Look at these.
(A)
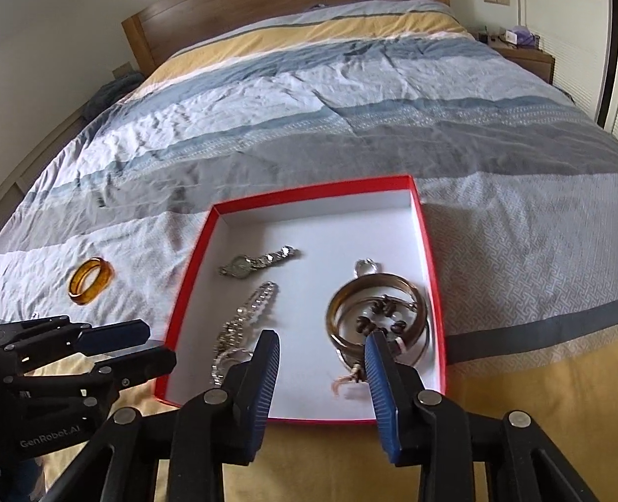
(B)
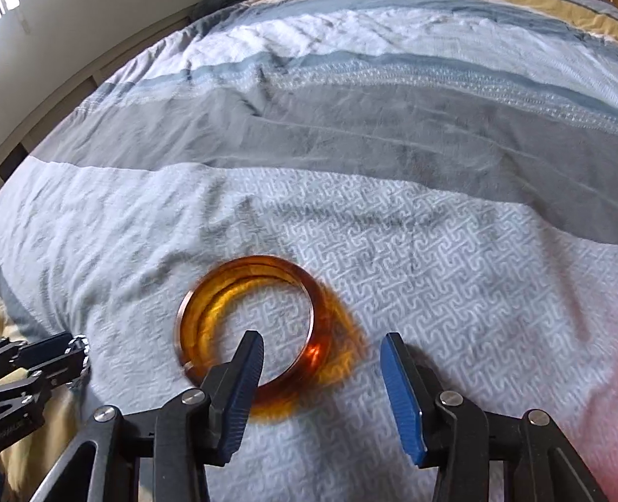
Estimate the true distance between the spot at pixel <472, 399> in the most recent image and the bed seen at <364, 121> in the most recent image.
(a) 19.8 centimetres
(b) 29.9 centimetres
a
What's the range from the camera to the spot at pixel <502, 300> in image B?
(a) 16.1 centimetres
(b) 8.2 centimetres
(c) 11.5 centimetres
c
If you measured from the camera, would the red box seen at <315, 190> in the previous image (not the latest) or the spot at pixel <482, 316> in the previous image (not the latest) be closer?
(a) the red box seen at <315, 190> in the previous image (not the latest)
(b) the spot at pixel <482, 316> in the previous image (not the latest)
b
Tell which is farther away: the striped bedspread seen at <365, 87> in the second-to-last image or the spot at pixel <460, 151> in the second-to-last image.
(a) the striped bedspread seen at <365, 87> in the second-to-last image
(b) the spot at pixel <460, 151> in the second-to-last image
a
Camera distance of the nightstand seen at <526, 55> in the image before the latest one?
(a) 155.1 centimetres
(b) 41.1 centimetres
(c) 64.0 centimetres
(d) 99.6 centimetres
d
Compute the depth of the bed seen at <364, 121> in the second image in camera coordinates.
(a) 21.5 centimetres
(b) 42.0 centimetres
a
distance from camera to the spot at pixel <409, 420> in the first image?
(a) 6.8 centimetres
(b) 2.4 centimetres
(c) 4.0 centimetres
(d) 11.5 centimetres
a
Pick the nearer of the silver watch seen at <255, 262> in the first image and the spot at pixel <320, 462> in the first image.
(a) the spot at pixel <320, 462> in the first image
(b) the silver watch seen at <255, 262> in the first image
a
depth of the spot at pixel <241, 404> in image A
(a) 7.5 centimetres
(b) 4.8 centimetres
a
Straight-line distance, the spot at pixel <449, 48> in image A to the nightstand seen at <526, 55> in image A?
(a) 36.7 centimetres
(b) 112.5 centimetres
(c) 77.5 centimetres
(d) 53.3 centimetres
c
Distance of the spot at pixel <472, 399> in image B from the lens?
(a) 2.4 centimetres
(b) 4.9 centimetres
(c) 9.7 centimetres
c
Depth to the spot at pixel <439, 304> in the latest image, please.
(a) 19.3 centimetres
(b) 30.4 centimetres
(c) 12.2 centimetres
c
